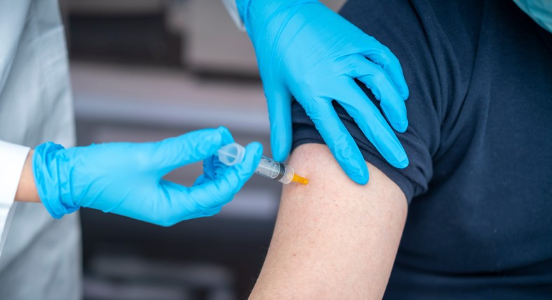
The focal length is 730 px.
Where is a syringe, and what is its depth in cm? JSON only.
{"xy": [263, 165], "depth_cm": 66.6}
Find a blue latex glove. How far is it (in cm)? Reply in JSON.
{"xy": [142, 177], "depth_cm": 64.0}
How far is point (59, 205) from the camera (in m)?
0.639
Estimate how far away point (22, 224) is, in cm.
77.7
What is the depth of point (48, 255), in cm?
84.0
